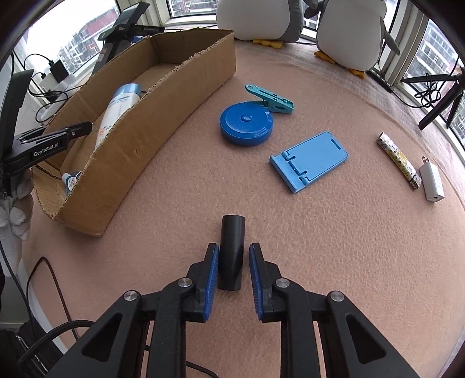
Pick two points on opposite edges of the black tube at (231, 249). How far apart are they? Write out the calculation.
Real span ≈ 5.2 cm
Edge pixels: (229, 290), (233, 214)
Span in the image = sqrt((233 - 229)^2 + (290 - 214)^2) = 76 px
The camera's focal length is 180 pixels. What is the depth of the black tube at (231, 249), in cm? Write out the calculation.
Distance from the camera = focal length * real span / span in the image = 180 * 5.2 / 76 = 12.3 cm
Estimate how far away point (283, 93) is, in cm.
18.2
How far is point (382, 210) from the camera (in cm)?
13.1
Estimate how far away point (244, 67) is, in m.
0.205
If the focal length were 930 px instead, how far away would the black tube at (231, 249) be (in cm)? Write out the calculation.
Distance from the camera = focal length * real span / span in the image = 930 * 5.2 / 76 = 63.6 cm
